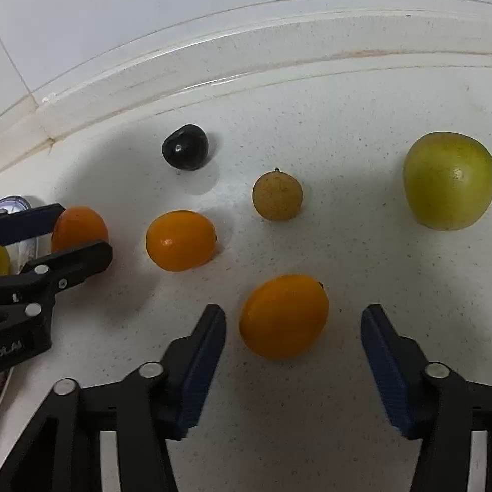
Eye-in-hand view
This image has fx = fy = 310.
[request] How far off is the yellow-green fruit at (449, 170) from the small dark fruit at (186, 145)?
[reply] 0.147 m
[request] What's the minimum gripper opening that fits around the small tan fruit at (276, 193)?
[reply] 0.025 m
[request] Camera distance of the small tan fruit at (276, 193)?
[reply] 0.148 m
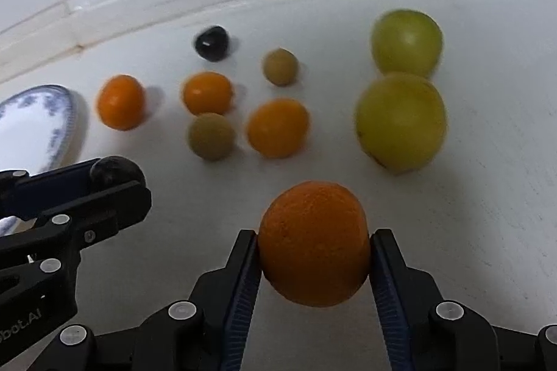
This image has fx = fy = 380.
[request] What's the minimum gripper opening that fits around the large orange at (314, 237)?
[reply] 0.032 m
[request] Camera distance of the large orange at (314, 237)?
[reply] 0.101 m
